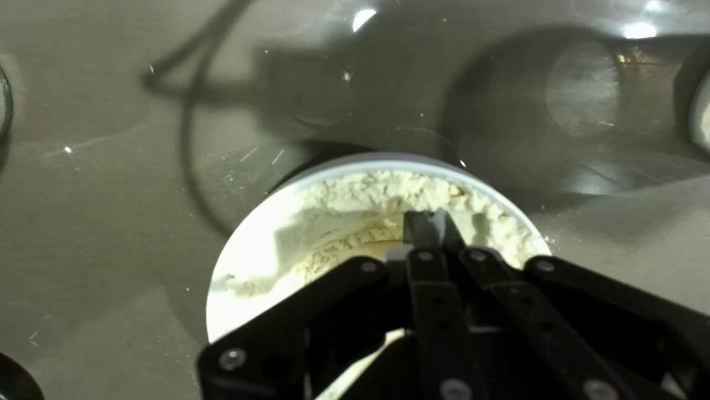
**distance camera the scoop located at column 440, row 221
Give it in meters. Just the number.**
0.158

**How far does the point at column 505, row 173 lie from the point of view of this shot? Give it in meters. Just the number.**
0.237

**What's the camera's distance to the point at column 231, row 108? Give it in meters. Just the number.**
0.228

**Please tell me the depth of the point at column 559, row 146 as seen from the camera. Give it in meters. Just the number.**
0.232

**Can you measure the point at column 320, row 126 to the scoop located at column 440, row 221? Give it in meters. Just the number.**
0.103

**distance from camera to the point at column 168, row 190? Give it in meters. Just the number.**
0.244

